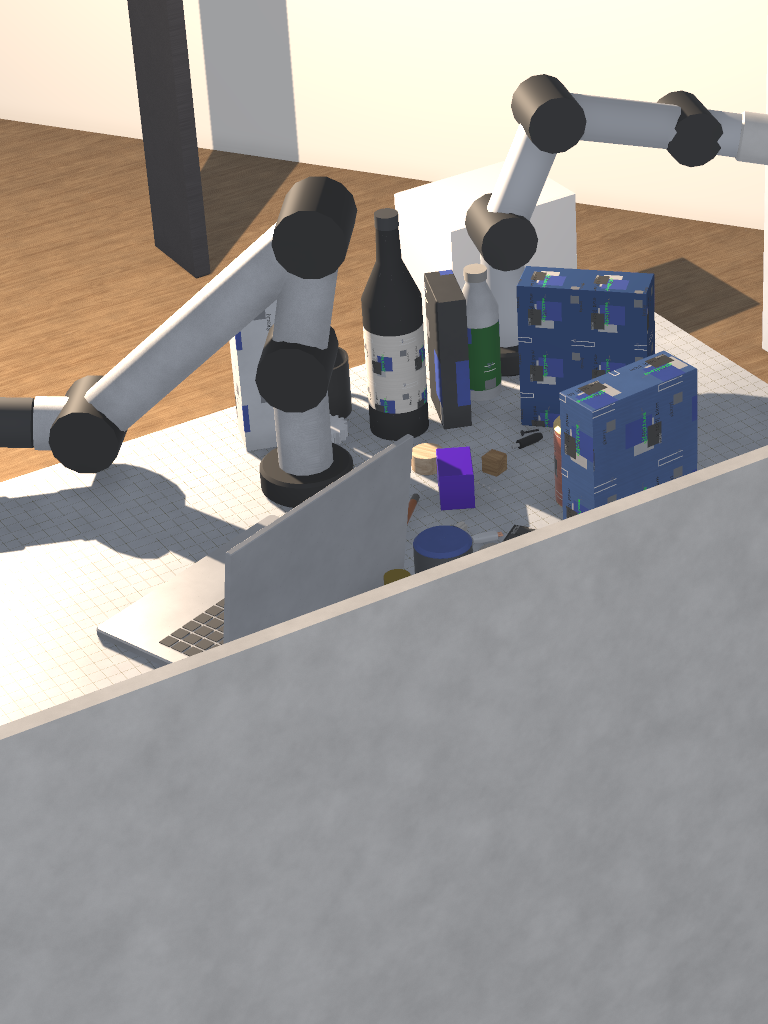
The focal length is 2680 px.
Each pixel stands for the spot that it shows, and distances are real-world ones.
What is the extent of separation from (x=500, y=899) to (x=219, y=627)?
1.568 ft

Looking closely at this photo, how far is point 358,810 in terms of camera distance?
265.2cm

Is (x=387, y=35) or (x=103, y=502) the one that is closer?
(x=103, y=502)

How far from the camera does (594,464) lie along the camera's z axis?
120.79 inches

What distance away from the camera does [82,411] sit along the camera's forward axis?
329.9cm

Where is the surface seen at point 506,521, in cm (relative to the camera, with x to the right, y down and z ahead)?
(14.8, 1.1, 323.4)

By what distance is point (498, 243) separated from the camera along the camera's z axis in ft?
11.311

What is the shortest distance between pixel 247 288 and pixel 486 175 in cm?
213.0

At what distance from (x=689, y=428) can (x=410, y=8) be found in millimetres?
3060

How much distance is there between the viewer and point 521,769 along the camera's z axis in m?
2.745

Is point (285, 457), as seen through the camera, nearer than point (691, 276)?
Yes

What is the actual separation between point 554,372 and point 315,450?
0.333 metres

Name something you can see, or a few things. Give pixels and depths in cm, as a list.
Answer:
- cube (494, 462): 331.6 cm
- cylinder (425, 458): 332.7 cm

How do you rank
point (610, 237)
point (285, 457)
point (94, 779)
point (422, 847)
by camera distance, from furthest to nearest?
1. point (610, 237)
2. point (285, 457)
3. point (422, 847)
4. point (94, 779)

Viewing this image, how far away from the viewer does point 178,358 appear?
324.1cm

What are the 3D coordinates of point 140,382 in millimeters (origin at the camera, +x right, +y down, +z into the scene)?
(-298, -158, 3271)

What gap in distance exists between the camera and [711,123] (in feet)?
11.550

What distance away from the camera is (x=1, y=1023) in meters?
2.533
